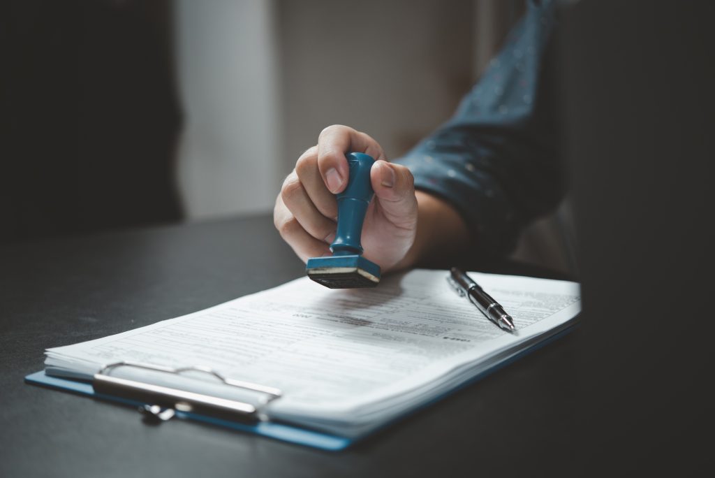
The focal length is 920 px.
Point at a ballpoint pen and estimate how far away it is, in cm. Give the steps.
Location: (480, 299)
Edges: (450, 271), (514, 329)
Span in pixels = √((514 − 450)² + (329 − 271)²) = 86 px
Actual span ≈ 5.9 cm
Depth = focal length × actual span / span in pixels = 920 × 5.9 / 86 = 63.1 cm
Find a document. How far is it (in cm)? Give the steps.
Location: (338, 344)
Edges: (49, 369), (570, 323)
Span in pixels = √((570 − 49)² + (369 − 323)²) = 523 px
Actual span ≈ 31.5 cm
Depth = focal length × actual span / span in pixels = 920 × 31.5 / 523 = 55.4 cm
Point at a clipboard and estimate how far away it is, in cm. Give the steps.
Location: (248, 416)
Edges: (29, 382), (574, 326)
Span in pixels = √((574 − 29)² + (382 − 326)²) = 548 px
Actual span ≈ 28.0 cm
Depth = focal length × actual span / span in pixels = 920 × 28.0 / 548 = 47.0 cm
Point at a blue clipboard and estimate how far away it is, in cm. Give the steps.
Location: (287, 428)
Edges: (25, 381), (574, 325)
Span in pixels = √((574 − 25)² + (381 − 325)²) = 552 px
Actual span ≈ 27.7 cm
Depth = focal length × actual span / span in pixels = 920 × 27.7 / 552 = 46.2 cm
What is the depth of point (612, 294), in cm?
38.0
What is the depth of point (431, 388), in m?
0.482
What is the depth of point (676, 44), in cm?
35.8
